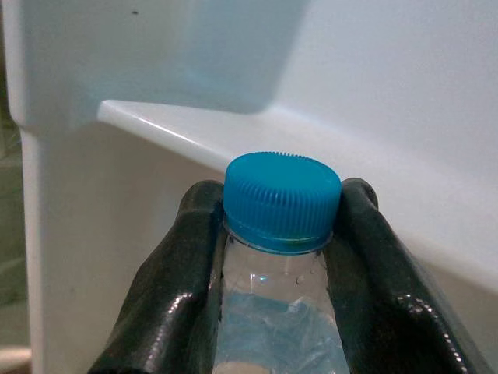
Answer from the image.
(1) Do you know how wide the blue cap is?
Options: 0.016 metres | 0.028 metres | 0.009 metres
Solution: 0.028 metres
